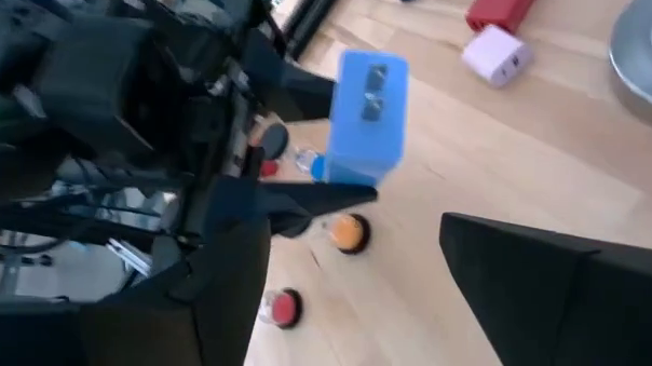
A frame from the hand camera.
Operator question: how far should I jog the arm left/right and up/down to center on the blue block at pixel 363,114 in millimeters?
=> right by 3 millimetres and up by 29 millimetres
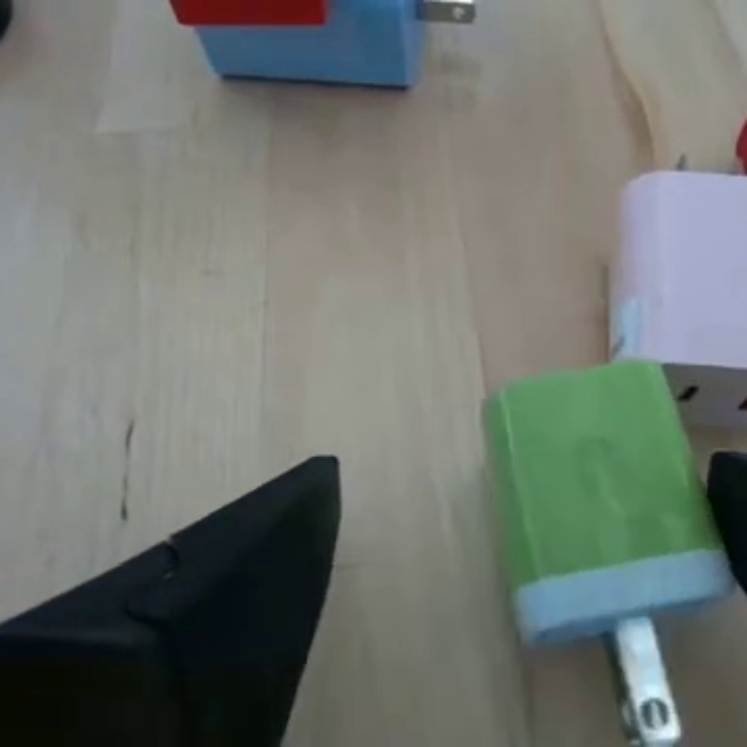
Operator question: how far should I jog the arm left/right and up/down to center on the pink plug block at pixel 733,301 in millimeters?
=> right by 37 millimetres and up by 25 millimetres
